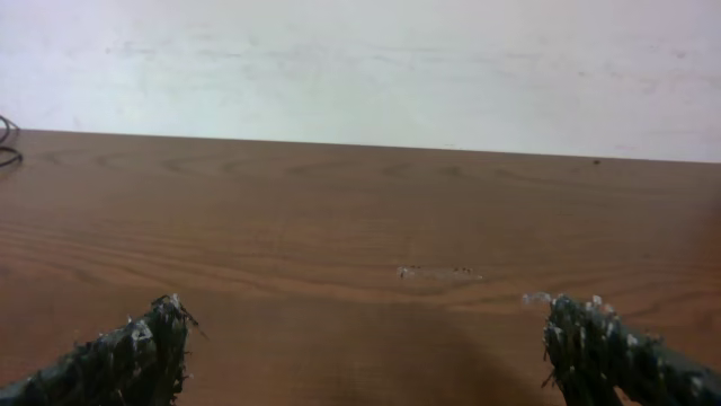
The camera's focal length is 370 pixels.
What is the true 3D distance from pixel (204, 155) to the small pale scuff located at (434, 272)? About 0.409 m
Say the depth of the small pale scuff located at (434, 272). About 0.354 m
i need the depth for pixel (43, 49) About 0.580 m
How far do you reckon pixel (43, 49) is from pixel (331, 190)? About 0.530 m
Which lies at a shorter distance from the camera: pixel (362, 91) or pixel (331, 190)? Pixel (331, 190)
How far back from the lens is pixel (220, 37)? About 0.547 m
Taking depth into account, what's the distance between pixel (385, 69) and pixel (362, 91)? About 0.049 m
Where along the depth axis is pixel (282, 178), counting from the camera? About 0.512 m
